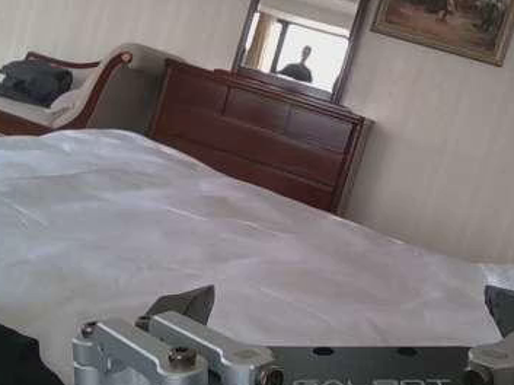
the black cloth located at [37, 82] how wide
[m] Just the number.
0.39
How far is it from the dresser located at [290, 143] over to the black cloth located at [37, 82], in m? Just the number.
1.52
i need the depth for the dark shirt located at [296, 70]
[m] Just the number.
3.52
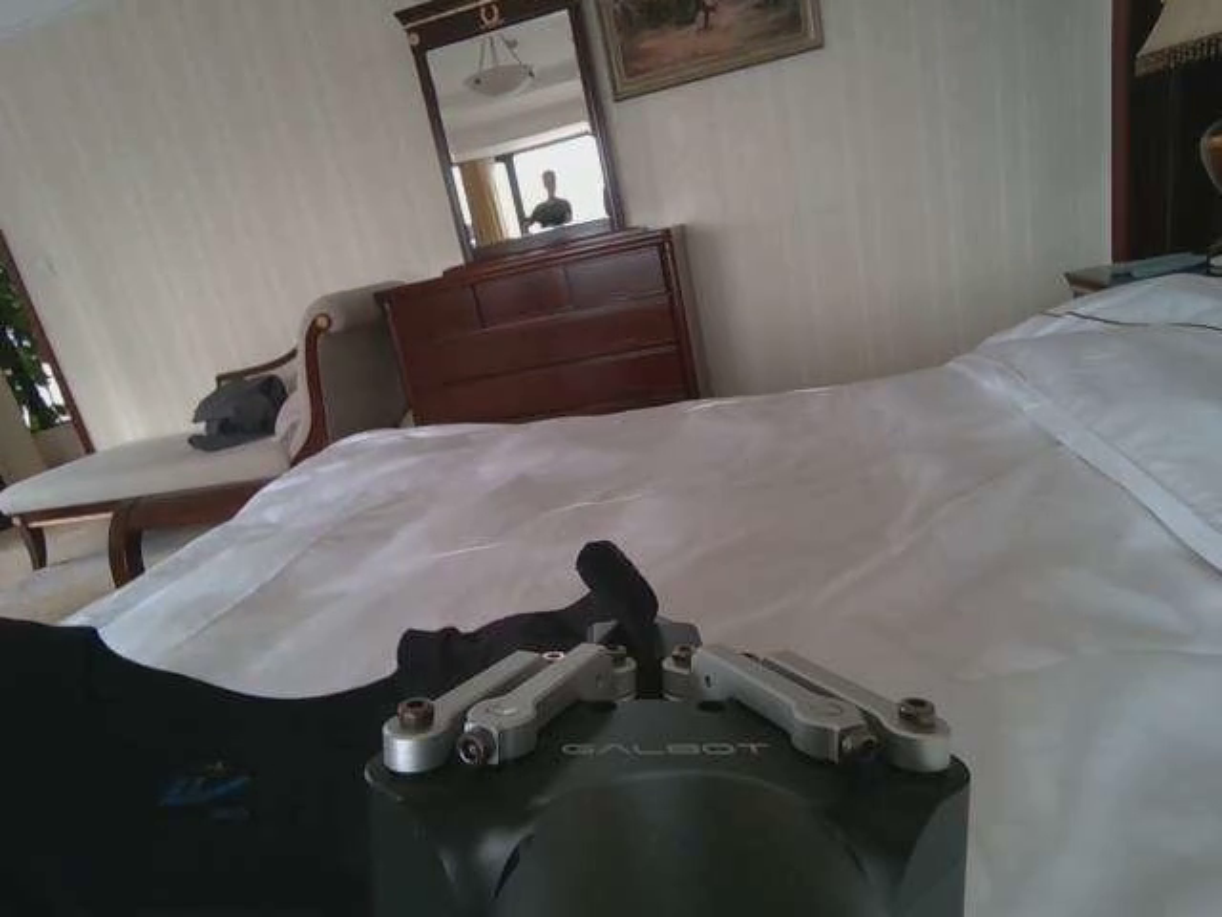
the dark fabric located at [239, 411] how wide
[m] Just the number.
0.37
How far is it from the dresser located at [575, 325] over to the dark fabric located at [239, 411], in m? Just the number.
1.47
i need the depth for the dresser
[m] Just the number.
2.76
